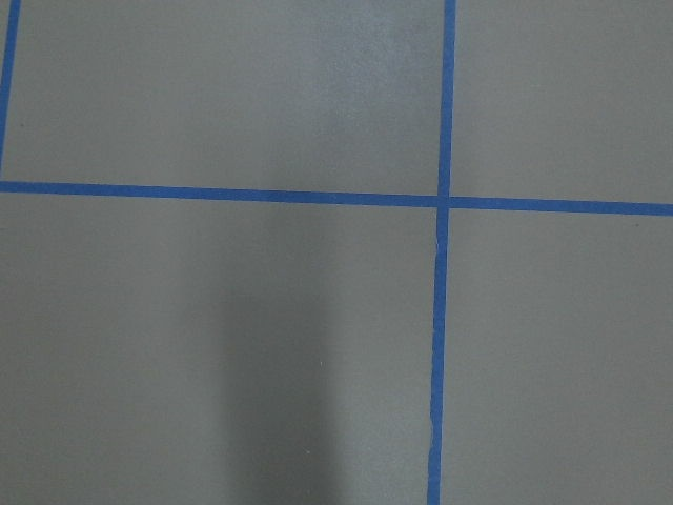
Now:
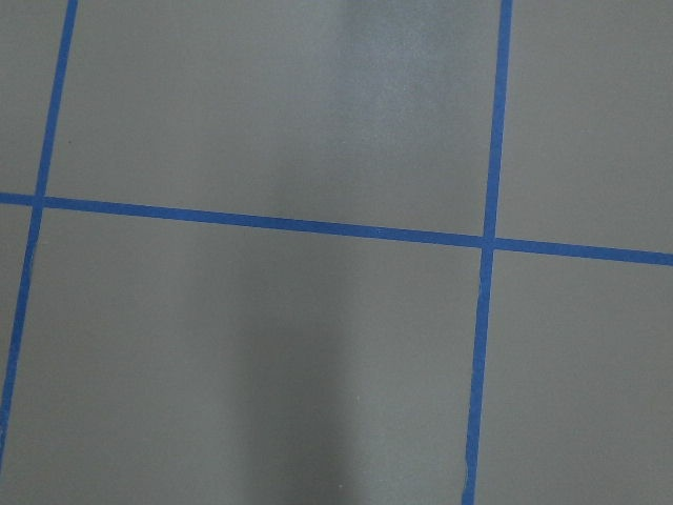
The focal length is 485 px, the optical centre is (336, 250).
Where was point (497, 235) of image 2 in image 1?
[452, 193]
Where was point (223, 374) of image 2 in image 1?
[188, 346]
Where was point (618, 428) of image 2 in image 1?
[579, 377]
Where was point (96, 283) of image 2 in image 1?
[56, 264]
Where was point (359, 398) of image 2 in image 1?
[323, 362]
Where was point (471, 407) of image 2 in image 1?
[434, 365]
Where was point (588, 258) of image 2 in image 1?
[542, 211]
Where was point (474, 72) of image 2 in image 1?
[422, 33]
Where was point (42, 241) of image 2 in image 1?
[0, 225]
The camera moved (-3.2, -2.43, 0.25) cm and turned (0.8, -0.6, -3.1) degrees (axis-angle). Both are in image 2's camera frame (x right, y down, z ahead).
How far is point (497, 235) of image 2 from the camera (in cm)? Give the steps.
Match in image 1: (452, 193)
Lens distortion: small
Corrected for the turn = (452, 193) rotated by (-0.8, 0.6, 3.1) degrees = (460, 206)
Disparity in x = 460 - 497 = -37 px
Pixels from centre = 460 - 336 = 124 px
Depth = (focal length * move right - pixels from centre * move ahead) / disparity = (485 * (-3.2) - 124 * 0.25) / (-37) = (-1552 - 31) / (-37) = -1583 / (-37) = 42.8 cm
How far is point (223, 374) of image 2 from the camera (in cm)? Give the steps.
Match in image 1: (188, 346)
Lens distortion: small
Corrected for the turn = (188, 346) rotated by (-0.8, 0.6, 3.1) degrees = (188, 345)
Disparity in x = 188 - 223 = -35 px
Pixels from centre = 188 - 336 = -148 px
Depth = (focal length * move right - pixels from centre * move ahead) / disparity = (485 * (-3.2) - (-148) * 0.25) / (-35) = (-1552 - (-37)) / (-35) = -1515 / (-35) = 43.3 cm
